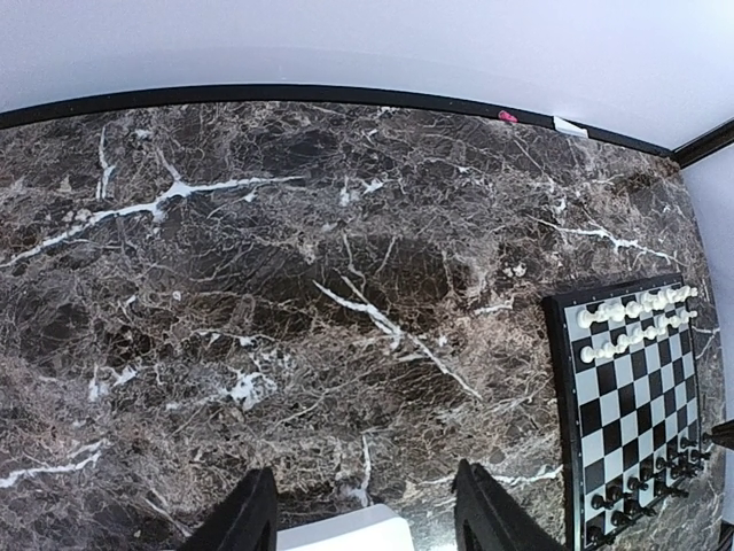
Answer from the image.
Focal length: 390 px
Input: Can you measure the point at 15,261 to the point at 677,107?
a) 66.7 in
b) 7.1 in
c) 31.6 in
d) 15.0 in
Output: c
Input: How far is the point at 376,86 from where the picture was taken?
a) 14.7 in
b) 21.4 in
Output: a
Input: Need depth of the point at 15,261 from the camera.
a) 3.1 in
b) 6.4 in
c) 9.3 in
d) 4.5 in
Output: c
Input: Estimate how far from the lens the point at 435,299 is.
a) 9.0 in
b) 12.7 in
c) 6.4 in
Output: b
